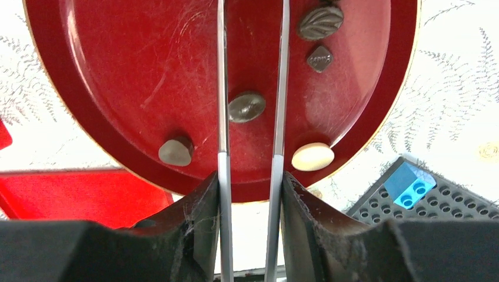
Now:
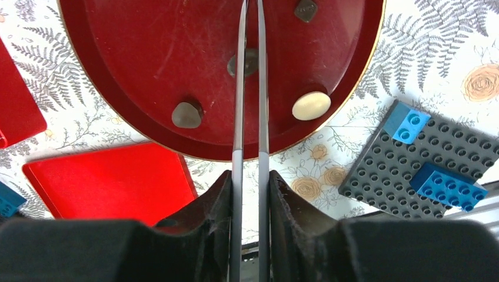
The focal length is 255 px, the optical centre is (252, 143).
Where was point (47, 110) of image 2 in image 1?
[12, 124]
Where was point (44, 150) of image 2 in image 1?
[9, 165]
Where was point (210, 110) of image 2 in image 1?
[202, 147]
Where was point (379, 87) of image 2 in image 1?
[385, 143]
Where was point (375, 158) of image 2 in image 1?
[371, 211]
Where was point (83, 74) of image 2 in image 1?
[57, 92]
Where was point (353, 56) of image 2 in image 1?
[364, 112]
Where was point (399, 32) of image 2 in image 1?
[415, 92]
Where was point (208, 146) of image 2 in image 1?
[197, 182]
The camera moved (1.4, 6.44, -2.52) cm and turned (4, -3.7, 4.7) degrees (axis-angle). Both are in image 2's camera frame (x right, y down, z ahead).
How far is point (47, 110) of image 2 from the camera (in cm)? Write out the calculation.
Same point in image 1: (12, 124)
Lens distortion: small
Corrected for the turn = (12, 124) rotated by (-4, 3.7, -4.7) degrees = (41, 160)
Parallax in y = 160 − 110 = 50 px
Pixels from centre = 160 − 143 = 17 px
Depth = (focal length × move down − pixels from centre × move ahead) / parallax = (255 × 6.44 − 17 × (-2.52)) / 50 = (1642.2 − (-42.84)) / 50 = 1685.04 / 50 = 33.7 cm
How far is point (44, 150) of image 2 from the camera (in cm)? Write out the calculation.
Same point in image 1: (9, 165)
Lens distortion: small
Corrected for the turn = (9, 165) rotated by (-4, 3.7, -4.7) degrees = (39, 200)
Parallax in y = 200 − 150 = 50 px
Pixels from centre = 200 − 143 = 57 px
Depth = (focal length × move down − pixels from centre × move ahead) / parallax = (255 × 6.44 − 57 × (-2.52)) / 50 = (1642.2 − (-143.64)) / 50 = 1785.84 / 50 = 35.7 cm
